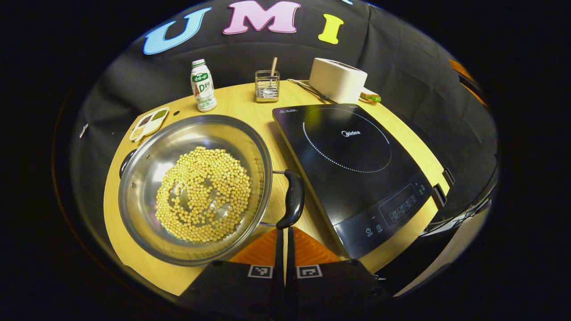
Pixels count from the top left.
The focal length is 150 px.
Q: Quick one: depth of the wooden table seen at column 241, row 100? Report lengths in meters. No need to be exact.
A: 0.43 m
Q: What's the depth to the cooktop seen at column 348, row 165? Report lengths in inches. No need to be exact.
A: 9 in
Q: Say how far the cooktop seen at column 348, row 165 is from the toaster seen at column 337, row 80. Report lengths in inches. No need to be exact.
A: 14 in
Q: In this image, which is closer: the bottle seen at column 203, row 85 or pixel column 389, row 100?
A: The bottle seen at column 203, row 85
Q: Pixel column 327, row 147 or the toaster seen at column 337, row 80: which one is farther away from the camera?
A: The toaster seen at column 337, row 80
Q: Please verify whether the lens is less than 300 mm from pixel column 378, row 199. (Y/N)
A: Y
